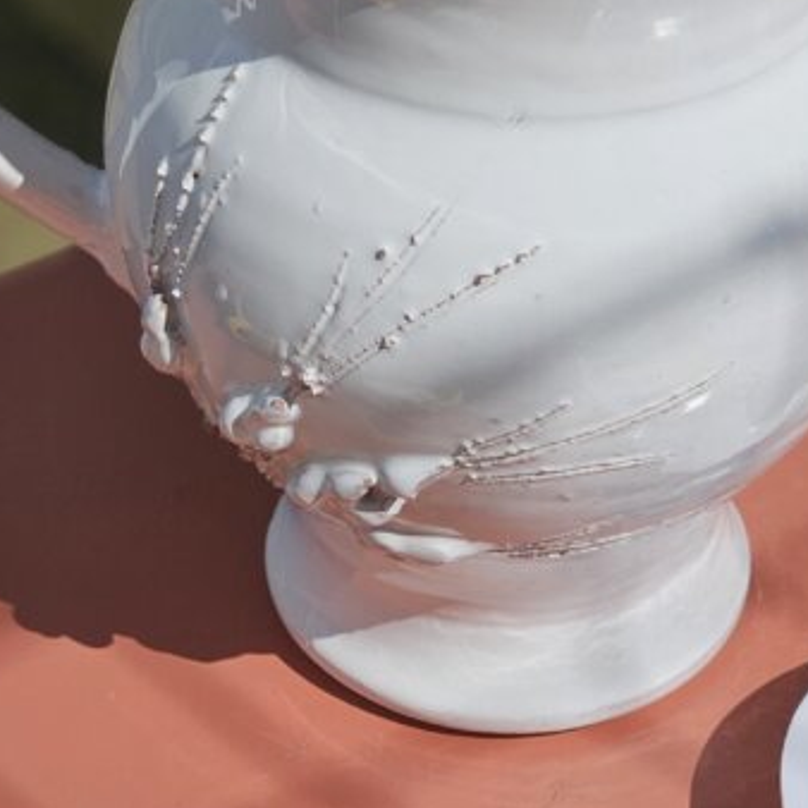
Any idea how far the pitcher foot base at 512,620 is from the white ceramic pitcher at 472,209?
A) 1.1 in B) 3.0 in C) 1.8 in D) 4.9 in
D)
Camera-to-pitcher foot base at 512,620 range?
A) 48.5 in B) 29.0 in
B)
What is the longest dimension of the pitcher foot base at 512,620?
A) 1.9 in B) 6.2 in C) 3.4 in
C)
